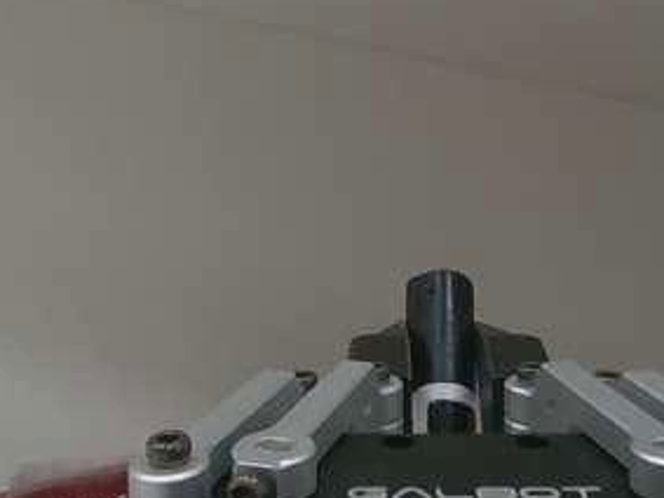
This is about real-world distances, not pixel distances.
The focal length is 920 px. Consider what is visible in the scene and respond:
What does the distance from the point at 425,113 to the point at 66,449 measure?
9.07 inches

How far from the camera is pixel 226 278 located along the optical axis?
0.446 m

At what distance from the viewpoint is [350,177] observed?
0.441 metres

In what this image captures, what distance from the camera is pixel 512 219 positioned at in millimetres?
425

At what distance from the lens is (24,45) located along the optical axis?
481mm

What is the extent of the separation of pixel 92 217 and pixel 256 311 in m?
0.096

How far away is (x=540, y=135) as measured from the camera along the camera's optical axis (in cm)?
42.7

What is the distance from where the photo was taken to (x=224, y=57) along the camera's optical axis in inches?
18.12

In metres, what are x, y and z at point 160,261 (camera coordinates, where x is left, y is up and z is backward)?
(0.082, -0.005, -0.452)

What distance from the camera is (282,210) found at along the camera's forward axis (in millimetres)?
445

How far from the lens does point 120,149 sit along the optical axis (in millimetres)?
464

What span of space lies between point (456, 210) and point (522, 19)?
10.6cm

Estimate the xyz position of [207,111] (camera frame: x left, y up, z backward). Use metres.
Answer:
(0.061, 0.069, -0.458)

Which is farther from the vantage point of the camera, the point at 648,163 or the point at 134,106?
the point at 134,106

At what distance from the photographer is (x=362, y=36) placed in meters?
0.431

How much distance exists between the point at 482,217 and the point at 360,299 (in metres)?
0.069

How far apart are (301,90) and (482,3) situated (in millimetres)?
126

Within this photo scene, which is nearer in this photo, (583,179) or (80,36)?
(583,179)

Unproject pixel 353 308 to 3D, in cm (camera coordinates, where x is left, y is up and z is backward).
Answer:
(-1.0, -2.7, -43.3)
